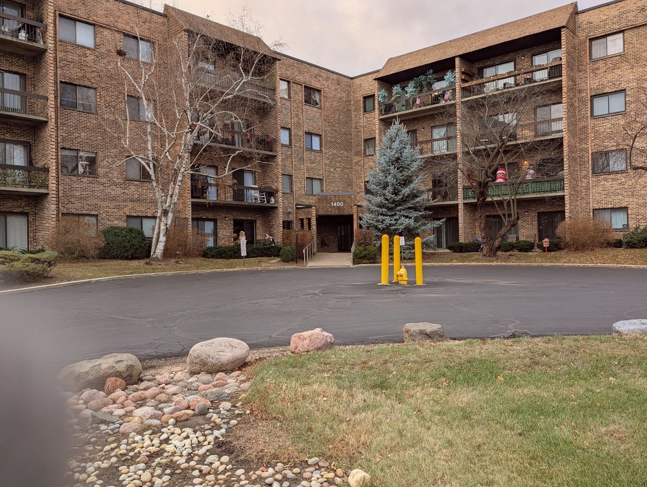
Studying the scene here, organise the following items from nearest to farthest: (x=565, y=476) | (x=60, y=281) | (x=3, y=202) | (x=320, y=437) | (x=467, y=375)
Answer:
(x=565, y=476) → (x=320, y=437) → (x=467, y=375) → (x=60, y=281) → (x=3, y=202)

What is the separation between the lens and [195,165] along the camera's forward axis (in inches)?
1183

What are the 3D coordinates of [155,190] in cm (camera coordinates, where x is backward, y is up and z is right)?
(-2645, 275, -863)

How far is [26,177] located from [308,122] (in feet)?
62.9

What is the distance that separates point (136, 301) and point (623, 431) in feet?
36.2

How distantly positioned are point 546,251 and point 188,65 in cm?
2061

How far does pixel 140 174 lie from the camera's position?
91.2ft

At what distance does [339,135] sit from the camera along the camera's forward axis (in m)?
39.1

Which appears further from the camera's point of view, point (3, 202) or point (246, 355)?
point (3, 202)

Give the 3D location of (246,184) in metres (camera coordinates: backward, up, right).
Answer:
(-33.53, 3.90, -5.06)

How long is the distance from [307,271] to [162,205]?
26.2 ft

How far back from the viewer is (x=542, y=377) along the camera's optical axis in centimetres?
502

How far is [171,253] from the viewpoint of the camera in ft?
87.3

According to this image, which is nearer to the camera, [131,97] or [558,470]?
[558,470]

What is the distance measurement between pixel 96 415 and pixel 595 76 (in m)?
31.6

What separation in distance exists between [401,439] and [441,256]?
82.9ft

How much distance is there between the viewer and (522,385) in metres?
4.82

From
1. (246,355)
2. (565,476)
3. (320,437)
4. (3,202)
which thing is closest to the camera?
(565,476)

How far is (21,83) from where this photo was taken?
24728 mm

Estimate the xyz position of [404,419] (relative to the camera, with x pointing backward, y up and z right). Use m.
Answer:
(-4.09, -1.41, 0.65)

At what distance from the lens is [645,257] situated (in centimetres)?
2102

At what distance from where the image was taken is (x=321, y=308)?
1052 centimetres

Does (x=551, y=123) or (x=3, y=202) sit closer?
(x=3, y=202)
